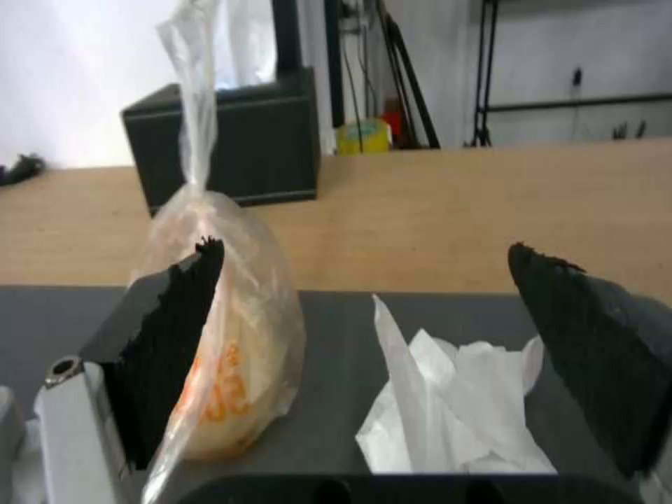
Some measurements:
From the viewpoint of this photo, the surface at (458, 127) is 263 cm away.
The surface at (227, 61) and the surface at (293, 459) are 34 cm apart.
Looking at the surface at (451, 121) and the surface at (152, 310), what sits nearer the lens is the surface at (152, 310).
Along the depth axis, the surface at (227, 61) lies beyond the surface at (293, 459) by 21 cm.
The estimated depth of the surface at (547, 50) from the camera is 236 cm.
